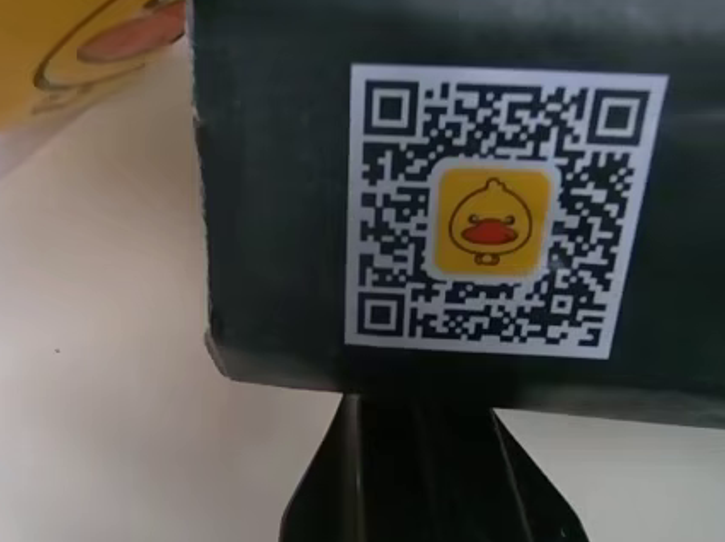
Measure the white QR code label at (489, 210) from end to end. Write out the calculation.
Real span ≈ 2.4 cm
Opposite edges: (348, 205), (636, 217)
Span in the image = √((636 − 348)² + (217 − 205)²) = 288 px
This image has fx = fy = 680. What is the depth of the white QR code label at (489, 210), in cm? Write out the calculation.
Depth = focal length × real span ÷ span in the image = 680 × 2.4 ÷ 288 = 5.7 cm
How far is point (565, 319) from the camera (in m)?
0.060
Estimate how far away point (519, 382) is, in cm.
6.3
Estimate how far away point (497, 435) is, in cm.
7.5
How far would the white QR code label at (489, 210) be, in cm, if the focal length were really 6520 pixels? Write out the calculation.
Depth = focal length × real span ÷ span in the image = 6520 × 2.4 ÷ 288 = 54.3 cm
